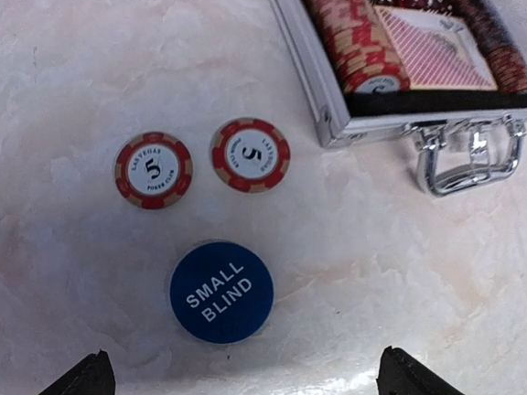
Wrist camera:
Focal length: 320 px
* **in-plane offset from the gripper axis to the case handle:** Right: 0.147 m, up: 0.037 m
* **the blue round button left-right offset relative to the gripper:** Left: 0.009 m
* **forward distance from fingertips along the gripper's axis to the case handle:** 0.096 m
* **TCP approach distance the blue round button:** 0.055 m
